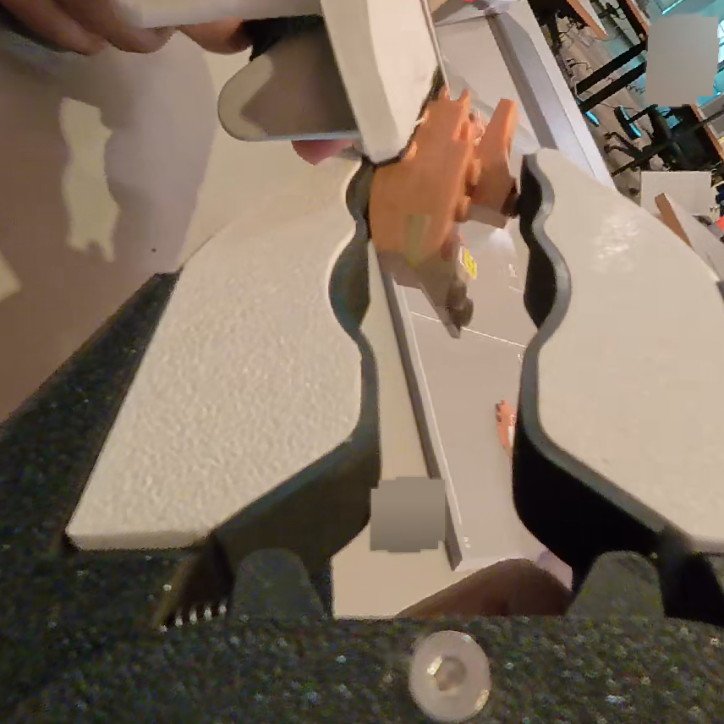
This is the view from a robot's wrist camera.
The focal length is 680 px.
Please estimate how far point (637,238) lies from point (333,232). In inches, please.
Roughly 1.8 in.

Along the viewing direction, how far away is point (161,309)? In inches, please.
Maybe 3.6 in.

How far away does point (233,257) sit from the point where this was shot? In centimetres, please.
It's roughly 9.8 cm from the lens.

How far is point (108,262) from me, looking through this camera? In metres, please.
That's 0.188 m.

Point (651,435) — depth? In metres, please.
It's roughly 0.073 m from the lens.

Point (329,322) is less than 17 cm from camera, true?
yes

